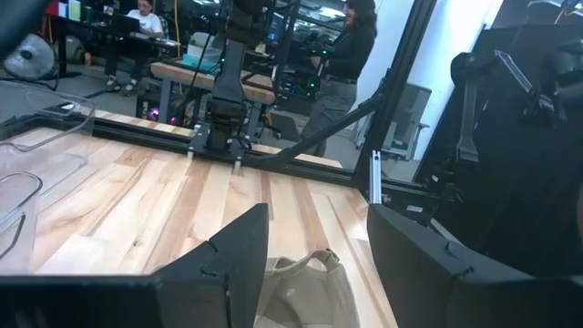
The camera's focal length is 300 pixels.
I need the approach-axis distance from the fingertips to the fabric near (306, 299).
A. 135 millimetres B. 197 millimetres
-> A. 135 millimetres
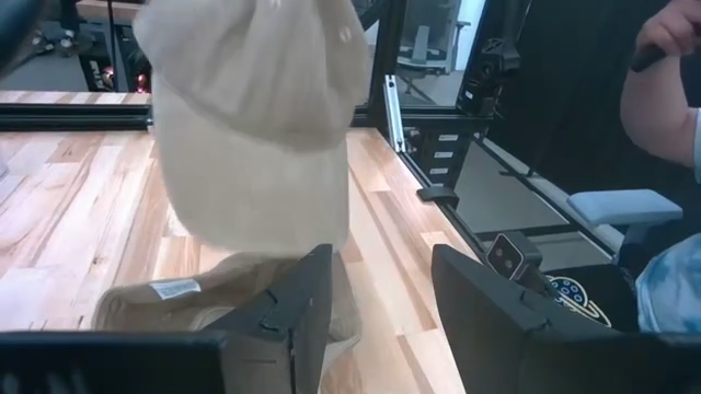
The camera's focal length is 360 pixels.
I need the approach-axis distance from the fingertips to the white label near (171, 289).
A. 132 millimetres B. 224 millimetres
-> A. 132 millimetres
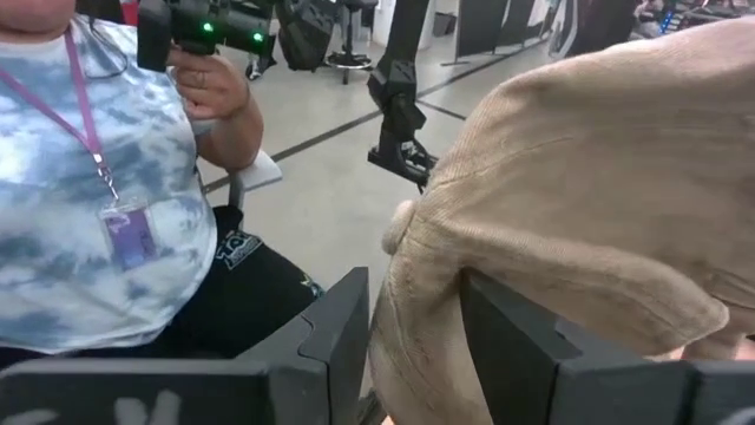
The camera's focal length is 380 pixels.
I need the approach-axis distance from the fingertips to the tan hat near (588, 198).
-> 8 millimetres
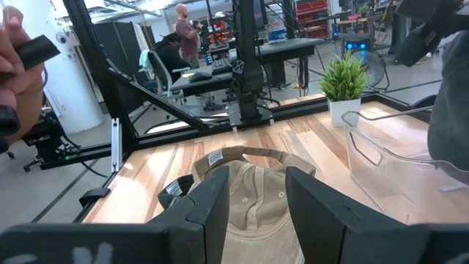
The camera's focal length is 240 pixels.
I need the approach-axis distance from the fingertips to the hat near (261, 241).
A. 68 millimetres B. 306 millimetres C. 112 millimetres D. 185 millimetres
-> C. 112 millimetres
